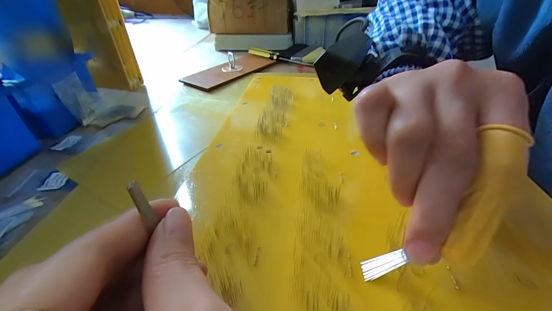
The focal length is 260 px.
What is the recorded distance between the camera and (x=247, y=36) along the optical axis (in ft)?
2.015

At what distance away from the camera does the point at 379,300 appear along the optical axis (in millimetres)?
115

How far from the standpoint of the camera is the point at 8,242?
8.27 inches

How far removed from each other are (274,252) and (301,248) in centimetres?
1.5

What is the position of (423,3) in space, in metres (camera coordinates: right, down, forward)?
(0.146, -0.149, 0.253)

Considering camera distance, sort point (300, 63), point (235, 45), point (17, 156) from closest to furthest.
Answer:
point (17, 156) → point (300, 63) → point (235, 45)

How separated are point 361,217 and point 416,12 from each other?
0.207 meters

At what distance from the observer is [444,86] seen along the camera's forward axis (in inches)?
4.61

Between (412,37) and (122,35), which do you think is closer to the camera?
(412,37)

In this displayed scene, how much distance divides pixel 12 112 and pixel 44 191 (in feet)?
0.331

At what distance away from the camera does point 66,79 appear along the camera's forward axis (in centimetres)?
33.8

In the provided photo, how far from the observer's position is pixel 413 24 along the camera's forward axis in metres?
0.236

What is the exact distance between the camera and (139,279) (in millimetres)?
83

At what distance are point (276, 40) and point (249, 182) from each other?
52.2 cm

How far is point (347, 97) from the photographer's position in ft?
0.742

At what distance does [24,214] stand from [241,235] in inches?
8.94

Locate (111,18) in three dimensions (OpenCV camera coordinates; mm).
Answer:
(-258, -214, 403)

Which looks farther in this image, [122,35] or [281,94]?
[122,35]

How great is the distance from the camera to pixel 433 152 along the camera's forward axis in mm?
102

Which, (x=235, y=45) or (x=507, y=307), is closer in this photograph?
(x=507, y=307)

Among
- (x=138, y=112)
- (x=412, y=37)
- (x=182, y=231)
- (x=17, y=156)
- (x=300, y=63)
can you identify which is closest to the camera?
(x=182, y=231)

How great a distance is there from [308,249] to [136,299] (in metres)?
0.086

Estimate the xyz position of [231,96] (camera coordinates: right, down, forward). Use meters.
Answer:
(-0.074, -0.098, 0.425)
